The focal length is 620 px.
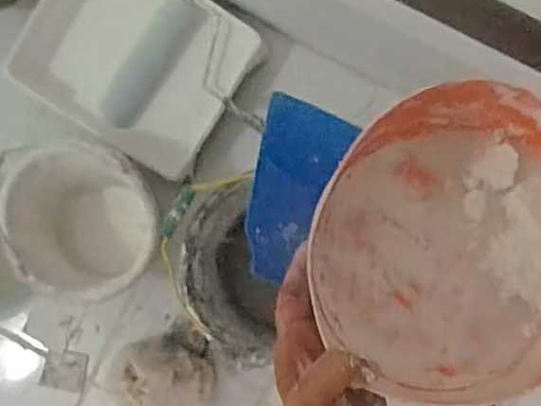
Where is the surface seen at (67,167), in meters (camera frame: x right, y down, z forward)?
(-0.314, -0.050, 1.010)

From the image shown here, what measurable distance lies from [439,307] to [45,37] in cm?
90.3

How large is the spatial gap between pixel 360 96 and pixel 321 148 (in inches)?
25.36

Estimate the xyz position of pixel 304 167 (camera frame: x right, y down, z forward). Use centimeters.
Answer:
(2.5, -2.4, 44.3)

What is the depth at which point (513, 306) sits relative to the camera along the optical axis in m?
0.43

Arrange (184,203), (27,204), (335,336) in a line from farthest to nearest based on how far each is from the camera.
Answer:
(27,204)
(184,203)
(335,336)

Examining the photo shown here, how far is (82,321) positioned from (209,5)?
57.4 cm

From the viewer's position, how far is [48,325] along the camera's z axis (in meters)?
1.12

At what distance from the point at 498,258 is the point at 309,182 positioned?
5.76 inches

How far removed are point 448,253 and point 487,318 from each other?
0.06 m

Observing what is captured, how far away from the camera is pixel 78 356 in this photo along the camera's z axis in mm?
1120

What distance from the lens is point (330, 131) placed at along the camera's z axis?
0.45 metres

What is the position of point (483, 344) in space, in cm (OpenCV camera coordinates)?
(15.4, 10.2, 42.7)

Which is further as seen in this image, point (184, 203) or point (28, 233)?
point (28, 233)

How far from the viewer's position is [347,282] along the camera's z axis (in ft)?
1.38

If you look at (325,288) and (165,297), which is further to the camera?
(165,297)

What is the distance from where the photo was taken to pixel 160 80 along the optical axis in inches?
40.74

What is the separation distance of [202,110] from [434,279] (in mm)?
674

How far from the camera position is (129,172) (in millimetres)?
953

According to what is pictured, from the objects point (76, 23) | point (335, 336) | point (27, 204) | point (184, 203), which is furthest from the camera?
point (76, 23)

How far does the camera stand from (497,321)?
1.407 ft

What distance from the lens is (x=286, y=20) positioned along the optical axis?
109.0 centimetres

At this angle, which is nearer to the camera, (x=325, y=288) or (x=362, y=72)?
(x=325, y=288)
